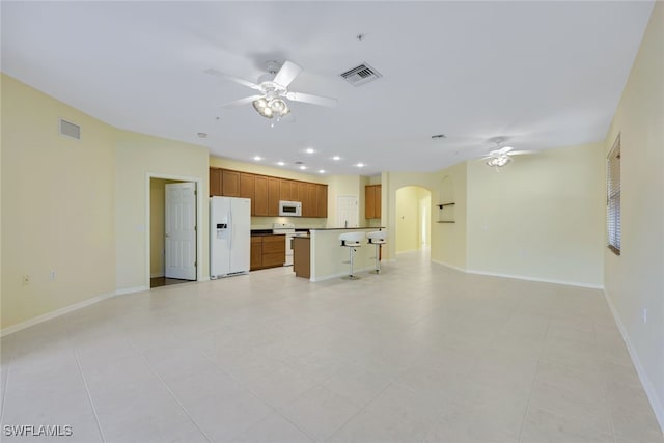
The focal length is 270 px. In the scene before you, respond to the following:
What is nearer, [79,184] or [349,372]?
[349,372]

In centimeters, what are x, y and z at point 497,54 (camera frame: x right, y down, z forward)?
(147, -148, 243)

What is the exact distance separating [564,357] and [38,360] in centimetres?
473

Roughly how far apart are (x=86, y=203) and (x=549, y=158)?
321 inches

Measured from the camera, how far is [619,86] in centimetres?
297

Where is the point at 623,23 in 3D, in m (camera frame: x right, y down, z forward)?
(2.18, -1.48, 2.05)

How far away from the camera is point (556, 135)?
4.67 m

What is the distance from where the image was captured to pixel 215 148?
577cm

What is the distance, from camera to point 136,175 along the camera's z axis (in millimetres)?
4773

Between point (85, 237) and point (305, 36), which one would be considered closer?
point (305, 36)

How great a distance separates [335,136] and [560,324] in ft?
13.7

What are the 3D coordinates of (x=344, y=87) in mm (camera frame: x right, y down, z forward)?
(145, -1501, 3072)

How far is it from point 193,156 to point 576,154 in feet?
24.5

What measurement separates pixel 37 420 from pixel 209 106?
3388 mm

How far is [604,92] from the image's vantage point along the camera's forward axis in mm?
3113

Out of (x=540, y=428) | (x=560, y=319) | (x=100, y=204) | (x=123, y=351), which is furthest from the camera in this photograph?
(x=100, y=204)

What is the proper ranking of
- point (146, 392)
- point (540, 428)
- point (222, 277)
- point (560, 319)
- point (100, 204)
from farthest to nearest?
point (222, 277)
point (100, 204)
point (560, 319)
point (146, 392)
point (540, 428)

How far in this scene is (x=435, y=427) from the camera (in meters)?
1.63

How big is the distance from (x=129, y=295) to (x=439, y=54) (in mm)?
5550

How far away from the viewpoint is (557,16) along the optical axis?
197 centimetres

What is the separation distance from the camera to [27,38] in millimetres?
2293

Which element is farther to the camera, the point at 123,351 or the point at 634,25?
the point at 123,351

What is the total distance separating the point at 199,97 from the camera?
335 cm
